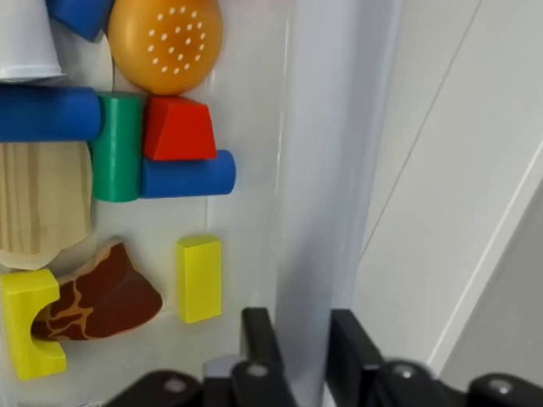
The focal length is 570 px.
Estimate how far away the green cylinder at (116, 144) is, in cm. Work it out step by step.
True size ≈ 6.0 cm
Opposite edges: (114, 201), (118, 93)
Size in pixels = √((118 − 114)² + (201 − 93)²) = 108 px
Depth = focal length × true size ÷ size in pixels = 570 × 6.0 ÷ 108 = 31.7 cm
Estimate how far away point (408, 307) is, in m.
0.44
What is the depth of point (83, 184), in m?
0.33
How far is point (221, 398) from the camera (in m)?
0.12
